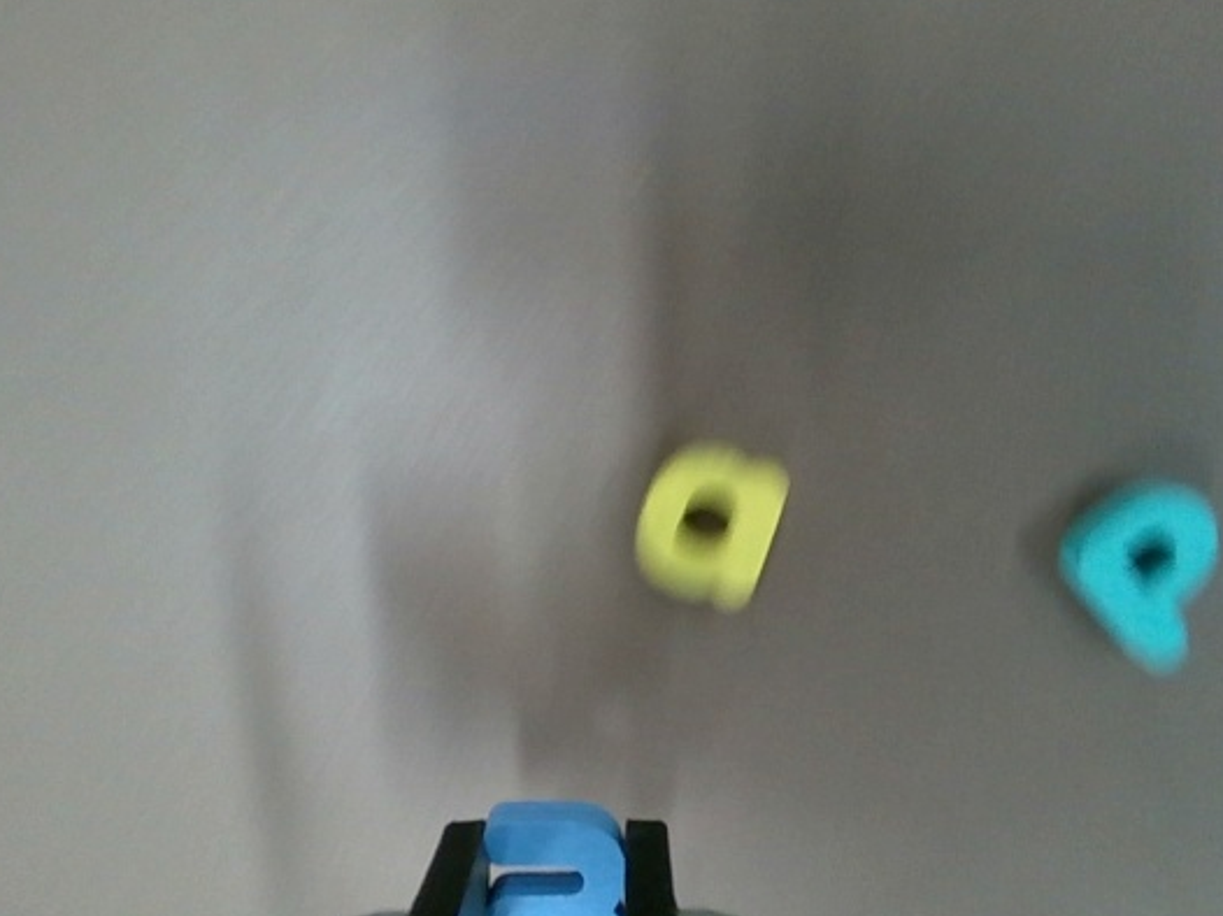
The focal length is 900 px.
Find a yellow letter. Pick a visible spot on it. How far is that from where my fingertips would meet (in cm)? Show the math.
Where the fingertips would meet: pixel (552, 874), depth ≈ 16.4 cm
Yellow letter: pixel (712, 505), depth ≈ 17.1 cm
Forward = object depth − fingertip depth = 17.1 − 16.4 = 0.7 cm
Right of the fingertips ≈ 3.0 cm
Down from the fingertips ≈ -6.7 cm
Distance = √(forward² + right² + down²) = √(0.7² + 3.0² + (-6.7)²) = 7.4 cm
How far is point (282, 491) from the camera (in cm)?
17.3
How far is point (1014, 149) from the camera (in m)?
0.157
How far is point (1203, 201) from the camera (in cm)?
15.9
